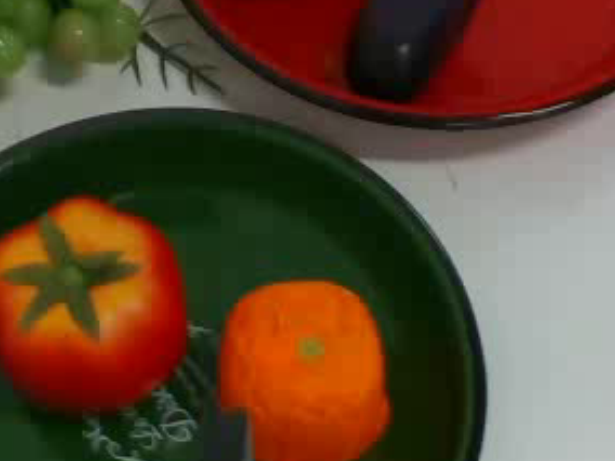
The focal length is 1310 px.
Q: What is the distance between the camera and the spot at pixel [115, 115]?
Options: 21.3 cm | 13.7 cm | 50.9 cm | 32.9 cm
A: 50.9 cm
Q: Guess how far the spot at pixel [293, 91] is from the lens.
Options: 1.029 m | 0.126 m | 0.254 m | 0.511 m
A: 0.511 m
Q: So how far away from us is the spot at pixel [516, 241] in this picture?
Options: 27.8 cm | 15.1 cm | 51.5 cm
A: 51.5 cm
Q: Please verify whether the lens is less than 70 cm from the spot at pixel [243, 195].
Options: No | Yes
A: Yes
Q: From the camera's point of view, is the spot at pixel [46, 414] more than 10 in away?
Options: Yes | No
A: Yes
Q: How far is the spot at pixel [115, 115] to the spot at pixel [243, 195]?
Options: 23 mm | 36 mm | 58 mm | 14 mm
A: 58 mm
